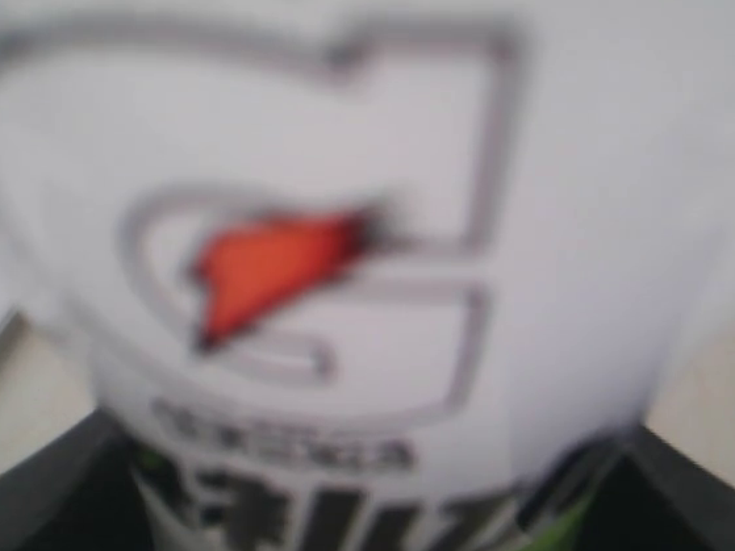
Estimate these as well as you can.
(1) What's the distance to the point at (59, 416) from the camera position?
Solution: Approximately 15.6 centimeters.
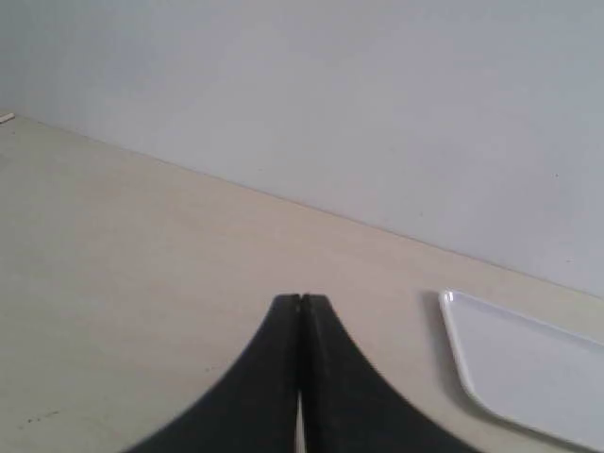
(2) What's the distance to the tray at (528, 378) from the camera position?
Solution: Approximately 48.7 centimeters.
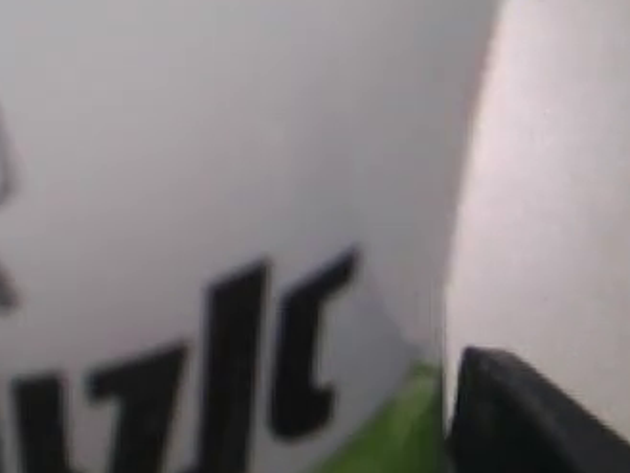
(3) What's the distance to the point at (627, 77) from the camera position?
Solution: Approximately 25.3 centimeters.
